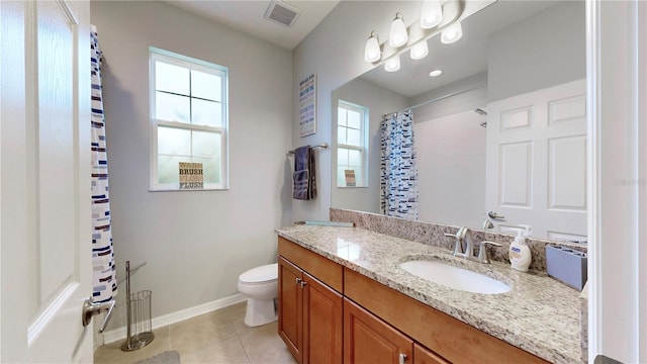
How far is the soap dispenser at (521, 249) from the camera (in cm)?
93.8
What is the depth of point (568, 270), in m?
0.803
